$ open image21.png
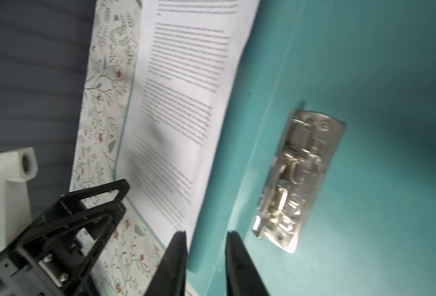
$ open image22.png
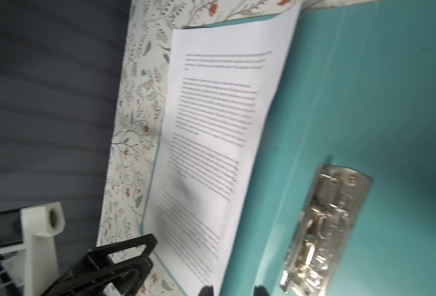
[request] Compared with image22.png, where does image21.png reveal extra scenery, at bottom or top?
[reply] bottom
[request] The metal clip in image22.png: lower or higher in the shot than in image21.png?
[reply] lower
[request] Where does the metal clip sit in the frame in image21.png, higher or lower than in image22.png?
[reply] higher
